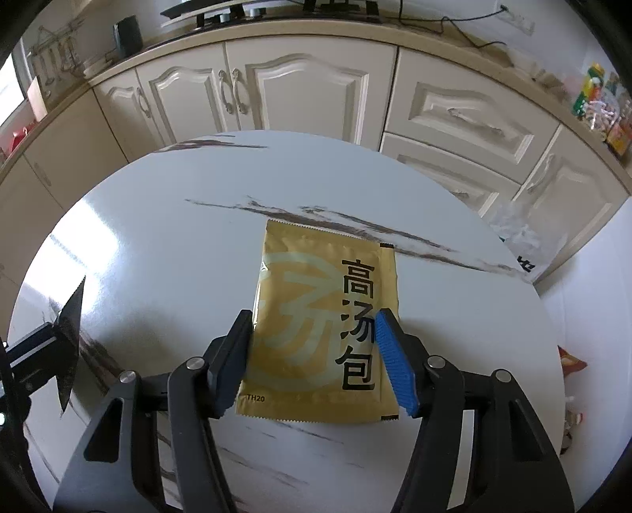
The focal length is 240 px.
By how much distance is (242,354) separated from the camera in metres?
0.096

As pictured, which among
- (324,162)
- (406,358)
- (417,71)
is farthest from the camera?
(417,71)

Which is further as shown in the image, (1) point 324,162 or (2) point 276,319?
(1) point 324,162

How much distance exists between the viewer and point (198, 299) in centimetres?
13.1

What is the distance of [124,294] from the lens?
13.0 centimetres

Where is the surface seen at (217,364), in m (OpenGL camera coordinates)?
(-0.035, -0.040, -0.078)

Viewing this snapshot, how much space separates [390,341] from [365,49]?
0.527 metres

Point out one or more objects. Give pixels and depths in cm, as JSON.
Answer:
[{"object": "flat gold foil sachet", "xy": [320, 324], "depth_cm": 12.2}]

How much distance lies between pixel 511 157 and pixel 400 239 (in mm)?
549

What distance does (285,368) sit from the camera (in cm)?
10.8

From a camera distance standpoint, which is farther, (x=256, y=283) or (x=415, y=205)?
(x=415, y=205)

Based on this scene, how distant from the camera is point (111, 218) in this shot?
0.165 metres

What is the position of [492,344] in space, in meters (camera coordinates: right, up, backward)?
(0.110, -0.056, -0.114)

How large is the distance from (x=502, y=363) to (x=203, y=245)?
0.682 feet

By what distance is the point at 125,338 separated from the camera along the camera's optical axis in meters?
0.115

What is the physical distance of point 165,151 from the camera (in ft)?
0.690

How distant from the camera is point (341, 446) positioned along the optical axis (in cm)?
9.2

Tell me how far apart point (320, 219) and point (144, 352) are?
0.141 meters
